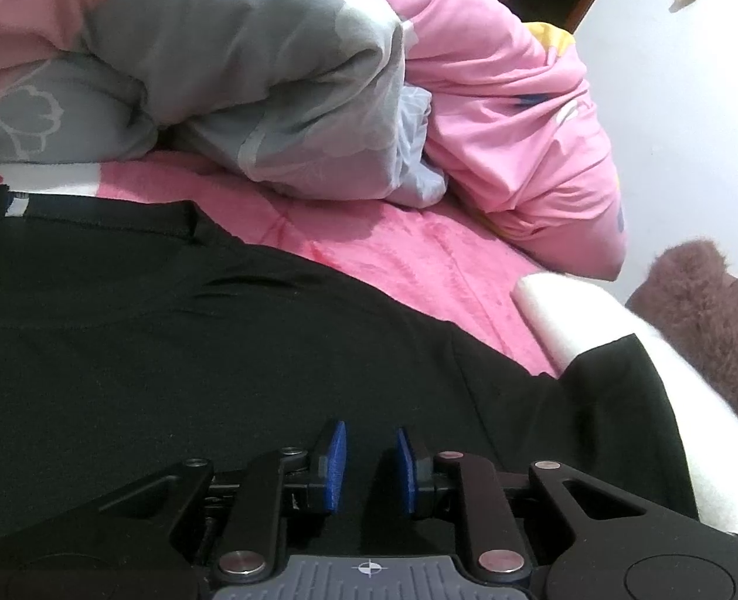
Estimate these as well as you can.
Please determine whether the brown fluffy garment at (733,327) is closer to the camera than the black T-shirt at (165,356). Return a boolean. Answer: False
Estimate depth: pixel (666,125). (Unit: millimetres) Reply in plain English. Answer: The camera depth at pixel (666,125) is 1045 mm.
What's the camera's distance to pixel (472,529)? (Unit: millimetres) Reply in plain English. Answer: The estimated depth of pixel (472,529) from the camera is 67 mm.
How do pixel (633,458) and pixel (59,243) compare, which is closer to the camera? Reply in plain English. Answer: The nearer to the camera, of pixel (633,458) and pixel (59,243), is pixel (59,243).
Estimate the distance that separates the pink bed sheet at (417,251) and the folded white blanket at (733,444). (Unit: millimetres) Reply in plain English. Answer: The distance from the pink bed sheet at (417,251) to the folded white blanket at (733,444) is 269 mm.
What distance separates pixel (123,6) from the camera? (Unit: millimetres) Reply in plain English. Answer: Pixel (123,6) is at a depth of 146 mm.
